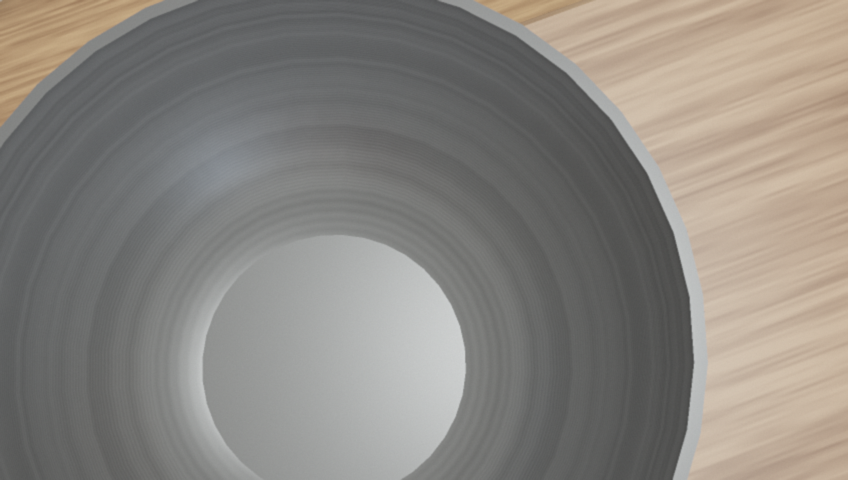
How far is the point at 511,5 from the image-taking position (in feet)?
4.225

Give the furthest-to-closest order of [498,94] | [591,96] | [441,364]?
[441,364] → [498,94] → [591,96]

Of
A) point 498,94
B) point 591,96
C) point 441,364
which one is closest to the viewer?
point 591,96

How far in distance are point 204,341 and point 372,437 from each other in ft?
0.171

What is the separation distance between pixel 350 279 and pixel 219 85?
6.4 centimetres

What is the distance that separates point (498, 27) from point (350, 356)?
0.333ft

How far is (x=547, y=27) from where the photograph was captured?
37.7 cm

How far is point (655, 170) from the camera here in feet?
0.991

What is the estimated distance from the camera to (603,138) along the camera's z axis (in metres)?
0.313

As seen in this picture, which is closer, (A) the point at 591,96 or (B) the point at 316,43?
(A) the point at 591,96

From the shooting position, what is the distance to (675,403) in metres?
0.302

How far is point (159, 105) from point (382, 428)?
103 mm

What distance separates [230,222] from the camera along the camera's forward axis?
1.186ft

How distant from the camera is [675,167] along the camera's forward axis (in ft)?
1.214

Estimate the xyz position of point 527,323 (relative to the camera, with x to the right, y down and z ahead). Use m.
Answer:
(0.027, 0.022, 0.352)

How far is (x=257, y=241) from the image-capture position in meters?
0.363

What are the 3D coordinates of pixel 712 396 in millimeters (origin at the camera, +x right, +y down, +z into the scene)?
(78, 42, 359)

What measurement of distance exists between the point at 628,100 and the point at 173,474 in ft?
0.528

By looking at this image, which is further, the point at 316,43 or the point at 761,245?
the point at 761,245

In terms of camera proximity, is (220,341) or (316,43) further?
(220,341)

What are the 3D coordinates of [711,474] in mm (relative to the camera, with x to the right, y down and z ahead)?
(77, 63, 356)

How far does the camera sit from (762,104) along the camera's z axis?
37.3 cm

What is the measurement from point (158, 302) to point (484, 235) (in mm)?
89
